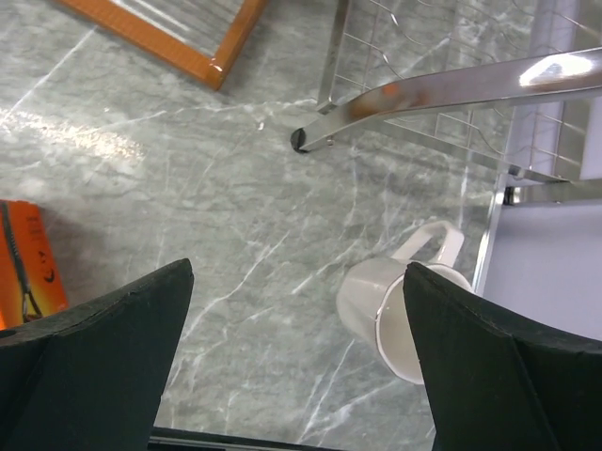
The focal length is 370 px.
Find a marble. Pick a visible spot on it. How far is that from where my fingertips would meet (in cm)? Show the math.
Where the fingertips would meet: at (294, 269), depth ≈ 14.9 cm
Marble: at (151, 169), depth ≈ 31.4 cm
Ahead = object depth - fingertip depth = 31.4 - 14.9 = 16.5 cm
Right of the fingertips ≈ -12.8 cm
Down from the fingertips ≈ -6.5 cm
Straight-line distance = sqrt(ahead^2 + right^2 + down^2) = sqrt(16.5^2 + (-12.8)^2 + (-6.5)^2) = 21.9 cm
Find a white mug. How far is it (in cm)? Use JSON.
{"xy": [371, 303], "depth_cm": 25.6}
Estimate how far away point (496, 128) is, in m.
0.404
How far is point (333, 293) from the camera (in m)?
0.356
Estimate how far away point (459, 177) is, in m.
0.393
